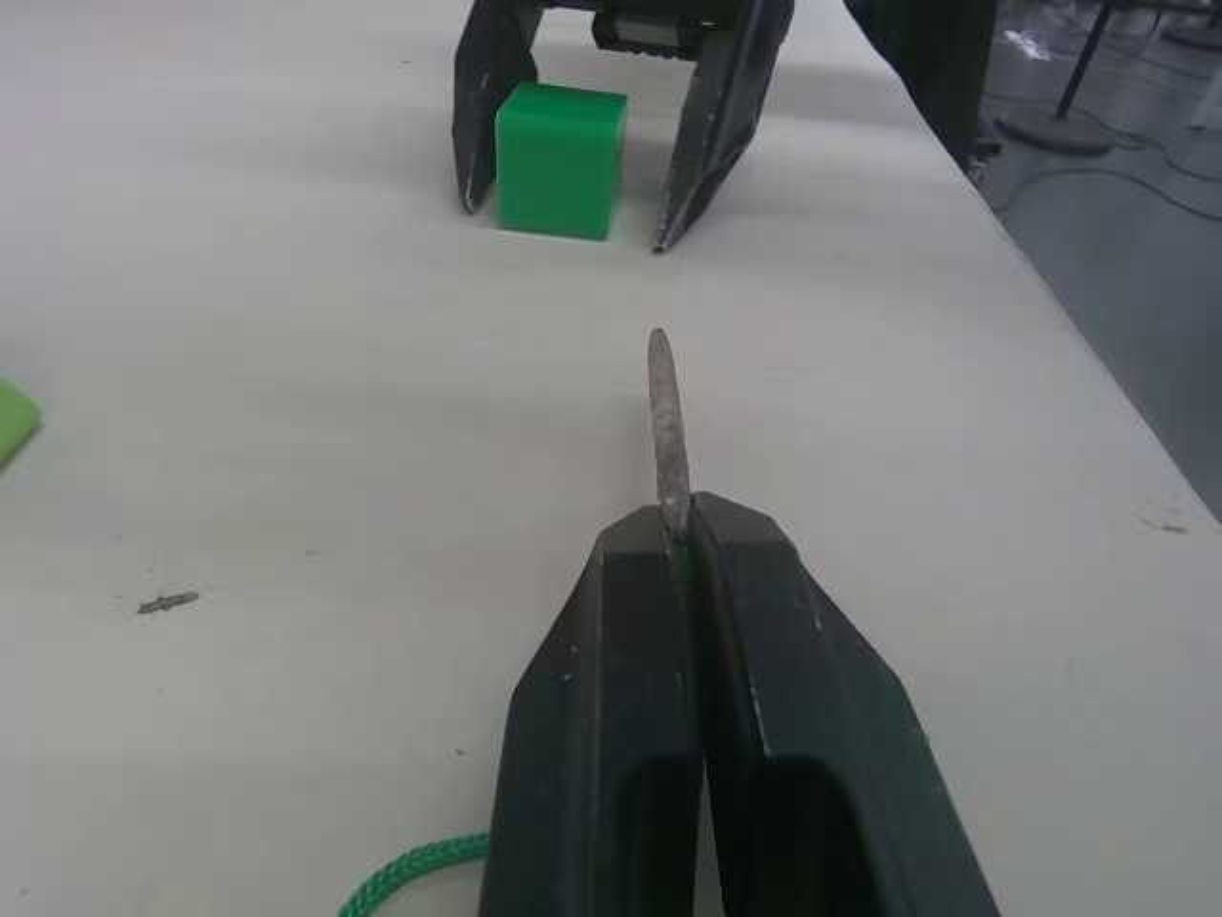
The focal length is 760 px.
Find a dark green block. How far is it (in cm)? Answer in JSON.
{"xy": [558, 132], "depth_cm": 17.5}
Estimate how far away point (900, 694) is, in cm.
6.6
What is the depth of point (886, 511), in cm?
12.7
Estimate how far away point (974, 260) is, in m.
0.20
